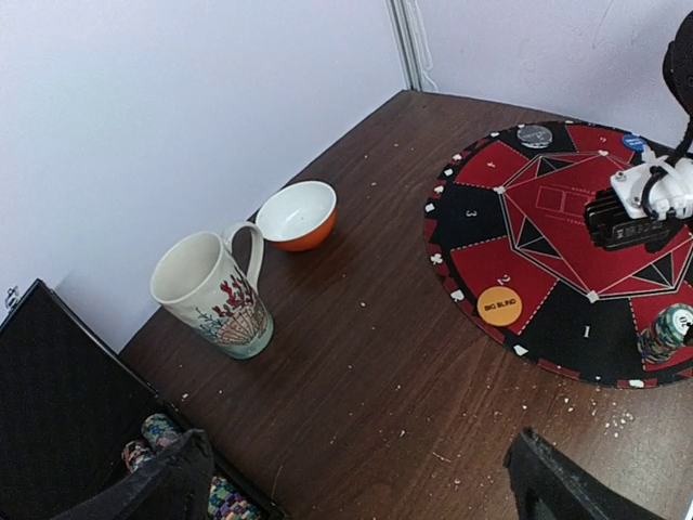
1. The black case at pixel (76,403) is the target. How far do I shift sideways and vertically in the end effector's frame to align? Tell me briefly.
Go 0.34m to the left and 0.19m down.
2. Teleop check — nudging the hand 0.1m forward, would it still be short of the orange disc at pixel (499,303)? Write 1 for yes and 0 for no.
1
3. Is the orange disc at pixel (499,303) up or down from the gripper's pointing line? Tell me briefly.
Go down.
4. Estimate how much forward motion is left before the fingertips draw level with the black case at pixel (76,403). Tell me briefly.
0.16m.
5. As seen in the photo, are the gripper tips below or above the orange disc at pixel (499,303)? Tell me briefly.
In the photo, the gripper tips are below the orange disc at pixel (499,303).
